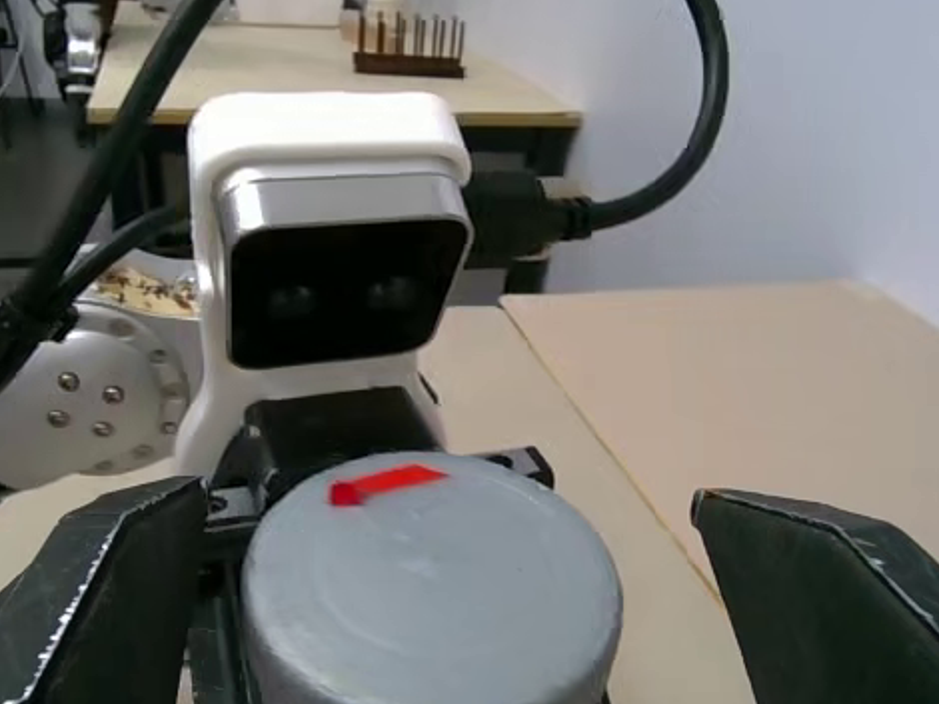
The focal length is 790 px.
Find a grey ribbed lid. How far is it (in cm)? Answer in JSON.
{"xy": [436, 621], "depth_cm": 8.7}
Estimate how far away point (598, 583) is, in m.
0.095
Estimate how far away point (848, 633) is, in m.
0.073
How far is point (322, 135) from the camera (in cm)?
12.6
